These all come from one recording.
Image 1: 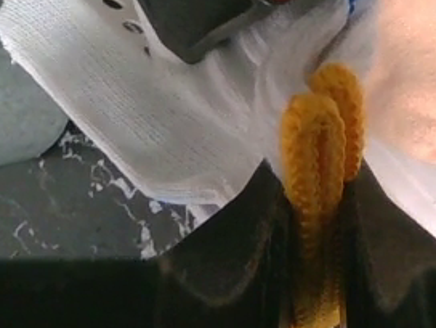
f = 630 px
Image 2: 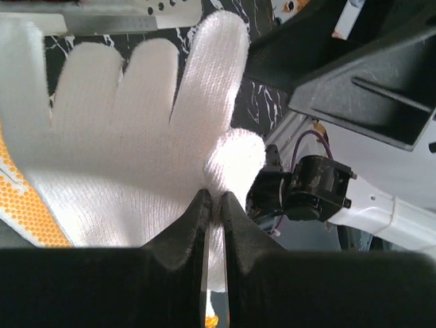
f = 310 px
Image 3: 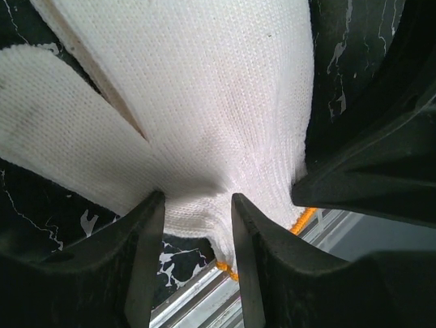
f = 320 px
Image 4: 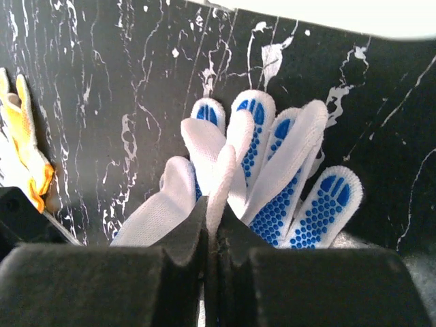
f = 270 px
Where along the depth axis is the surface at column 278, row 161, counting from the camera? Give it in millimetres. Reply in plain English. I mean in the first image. The depth is 123 millimetres.
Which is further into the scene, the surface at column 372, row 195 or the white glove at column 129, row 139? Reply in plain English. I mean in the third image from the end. My answer is the surface at column 372, row 195.
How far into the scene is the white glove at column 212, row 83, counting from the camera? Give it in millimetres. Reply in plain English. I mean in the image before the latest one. Somewhere near 135 millimetres.
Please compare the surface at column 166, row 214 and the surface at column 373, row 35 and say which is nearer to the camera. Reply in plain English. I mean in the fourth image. Pretty sure it's the surface at column 373, row 35.
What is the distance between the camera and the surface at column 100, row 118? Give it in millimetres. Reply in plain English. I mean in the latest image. It's about 282 millimetres away.
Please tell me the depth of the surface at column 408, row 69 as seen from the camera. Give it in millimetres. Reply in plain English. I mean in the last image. The surface at column 408, row 69 sits about 111 millimetres away.
